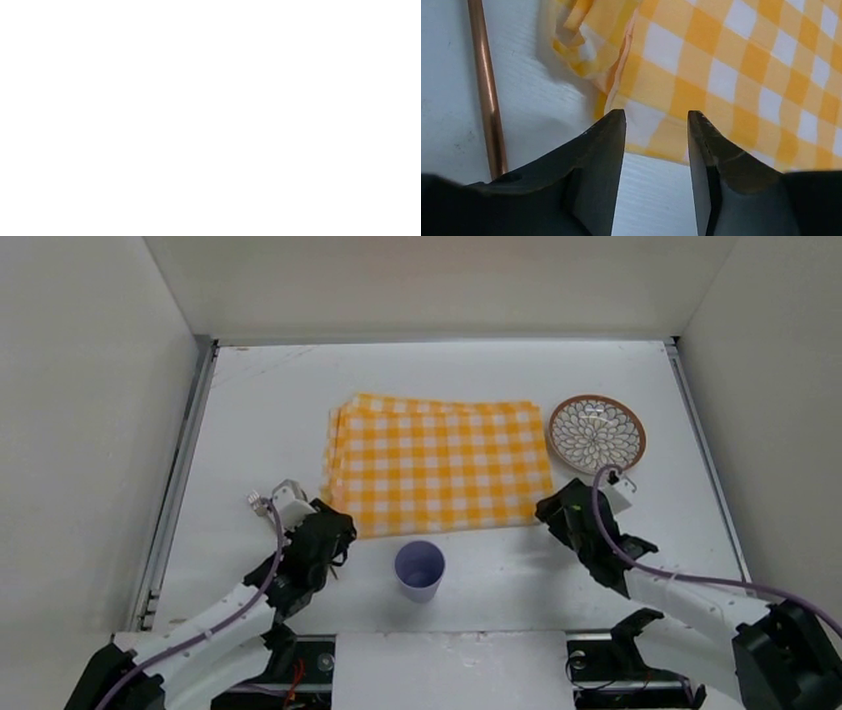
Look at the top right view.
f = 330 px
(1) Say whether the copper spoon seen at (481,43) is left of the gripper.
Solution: yes
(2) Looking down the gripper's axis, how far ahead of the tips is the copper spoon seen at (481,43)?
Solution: Looking down the gripper's axis, the fingertips are behind the copper spoon seen at (481,43) by 0.029 metres.
